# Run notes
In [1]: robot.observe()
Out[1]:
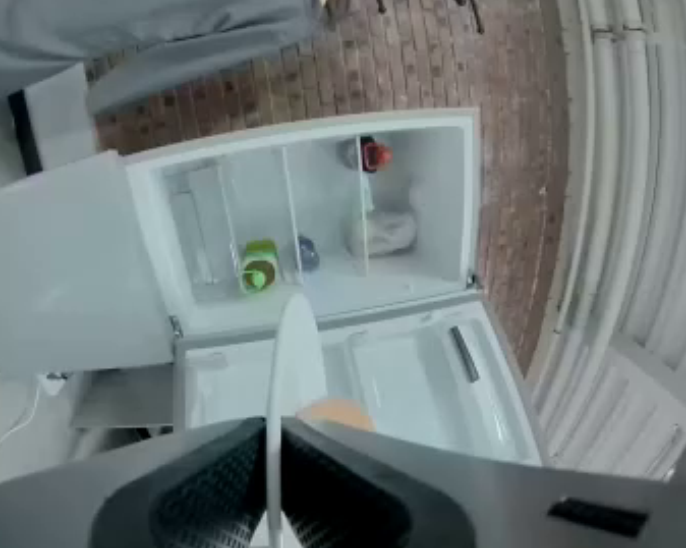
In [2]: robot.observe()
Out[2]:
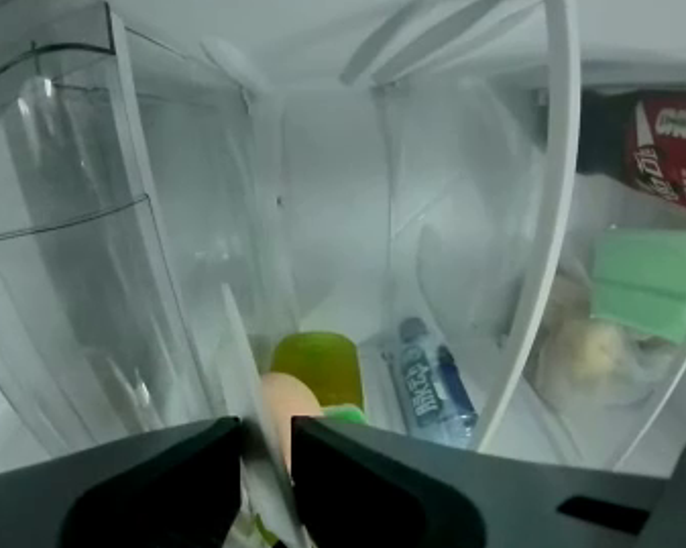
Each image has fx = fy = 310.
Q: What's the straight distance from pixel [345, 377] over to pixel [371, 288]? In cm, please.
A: 14.9
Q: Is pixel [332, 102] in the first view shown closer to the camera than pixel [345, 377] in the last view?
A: no
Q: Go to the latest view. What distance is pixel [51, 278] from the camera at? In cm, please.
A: 8.8
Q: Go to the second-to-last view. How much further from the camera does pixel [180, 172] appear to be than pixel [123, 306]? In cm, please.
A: 8.7
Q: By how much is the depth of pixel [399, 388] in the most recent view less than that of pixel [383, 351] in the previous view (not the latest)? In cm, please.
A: 27.7
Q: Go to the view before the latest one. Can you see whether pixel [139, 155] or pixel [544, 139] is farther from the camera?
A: pixel [544, 139]
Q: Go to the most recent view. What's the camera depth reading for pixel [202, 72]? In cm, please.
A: 16.7
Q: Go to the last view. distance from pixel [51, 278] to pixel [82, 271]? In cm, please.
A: 1.5
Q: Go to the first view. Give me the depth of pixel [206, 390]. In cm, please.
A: 58.5
